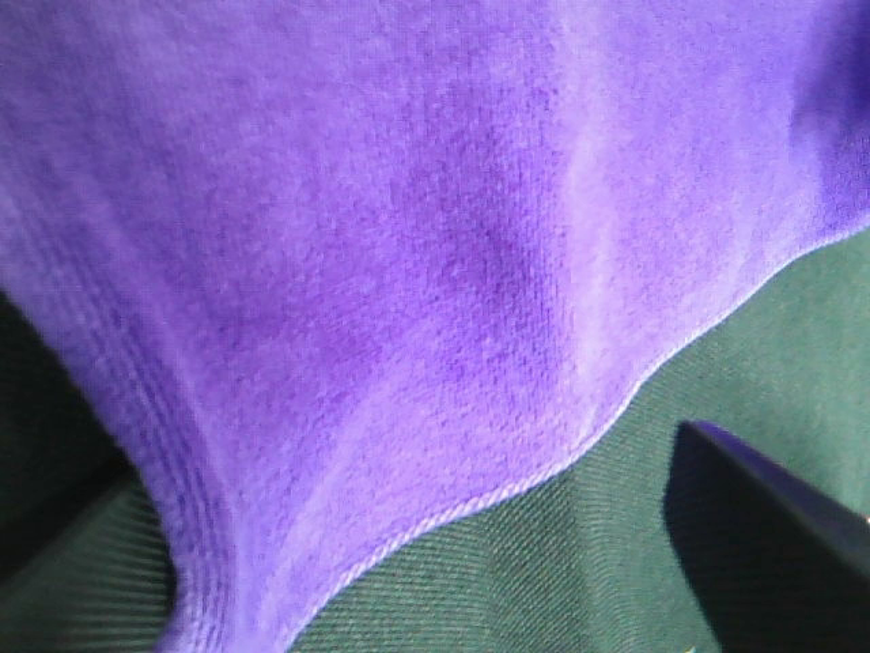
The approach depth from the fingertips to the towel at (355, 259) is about 1.4cm.
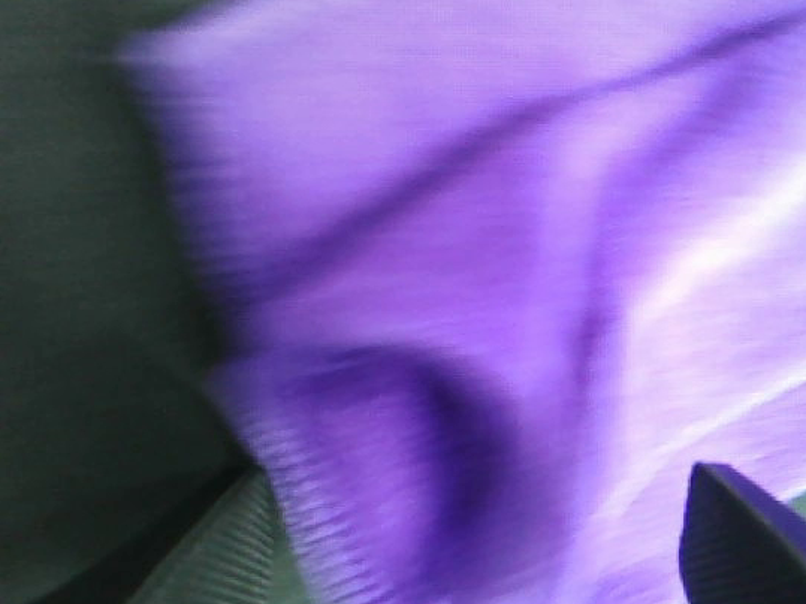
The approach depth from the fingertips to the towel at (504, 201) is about 1.5cm.
